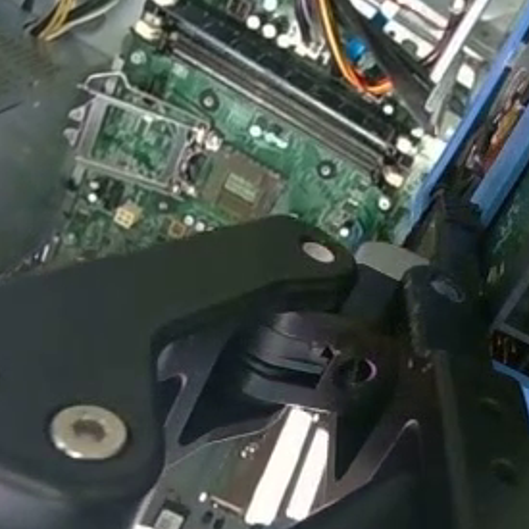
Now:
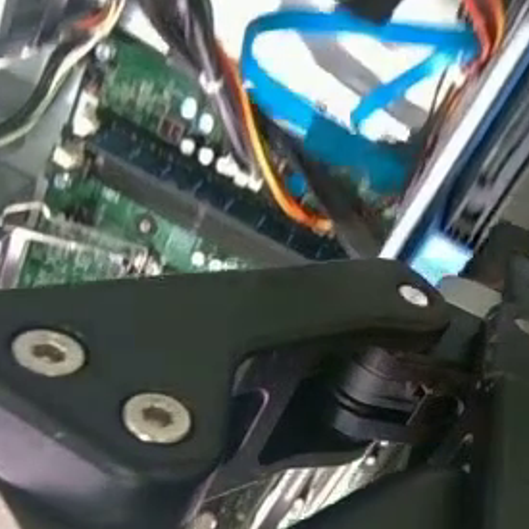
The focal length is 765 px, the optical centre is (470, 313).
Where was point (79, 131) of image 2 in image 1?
[161, 2]
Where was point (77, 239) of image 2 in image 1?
[150, 108]
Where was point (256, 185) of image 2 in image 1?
[315, 54]
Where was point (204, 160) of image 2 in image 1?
[268, 34]
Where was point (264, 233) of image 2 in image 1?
[319, 101]
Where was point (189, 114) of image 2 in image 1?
out of view
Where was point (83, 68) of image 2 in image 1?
out of view
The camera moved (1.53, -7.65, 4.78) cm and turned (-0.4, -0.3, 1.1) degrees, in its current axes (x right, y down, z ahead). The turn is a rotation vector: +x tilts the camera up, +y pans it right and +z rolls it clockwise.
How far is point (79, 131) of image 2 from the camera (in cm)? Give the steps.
Match in image 1: (161, 2)
Lens distortion: small
With the camera's turn undone = (161, 2) rotated by (0.4, 0.3, -1.1) degrees = (159, 2)
Shift in y = 2 - 131 = -129 px
Pixels from centre = 2 - 313 = -311 px
Depth = (focal length * move down - pixels from centre * move ahead) / shift = (765 * (-7.65) - (-311) * 4.78) / (-129) = (-5852.25 - (-1486.58)) / (-129) = -4365.67 / (-129) = 33.8 cm
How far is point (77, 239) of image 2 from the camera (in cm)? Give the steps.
Match in image 1: (150, 108)
Lens distortion: small
With the camera's turn undone = (150, 108) rotated by (0.4, 0.3, -1.1) degrees = (150, 109)
Shift in y = 109 - 239 = -130 px
Pixels from centre = 109 - 313 = -204 px
Depth = (focal length * move down - pixels from centre * move ahead) / shift = (765 * (-7.65) - (-204) * 4.78) / (-130) = (-5852.25 - (-975.12)) / (-130) = -4877.13 / (-130) = 37.5 cm
